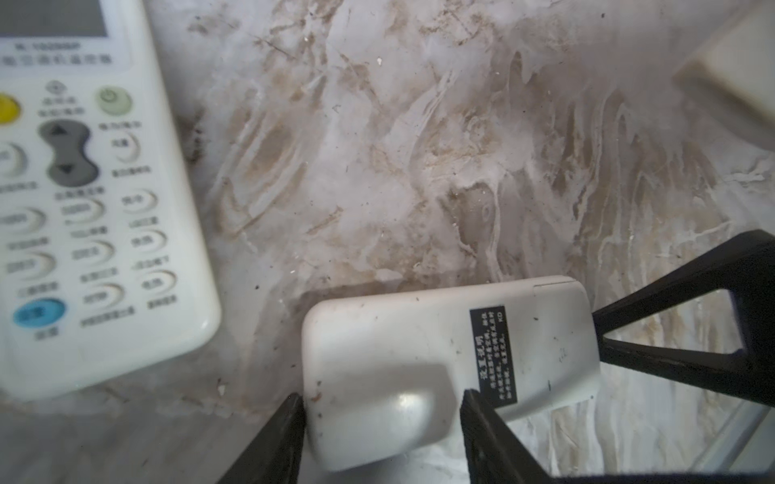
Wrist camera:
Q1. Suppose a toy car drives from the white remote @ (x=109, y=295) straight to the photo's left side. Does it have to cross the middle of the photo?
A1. no

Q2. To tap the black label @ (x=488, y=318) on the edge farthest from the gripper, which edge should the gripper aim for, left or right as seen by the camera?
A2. right

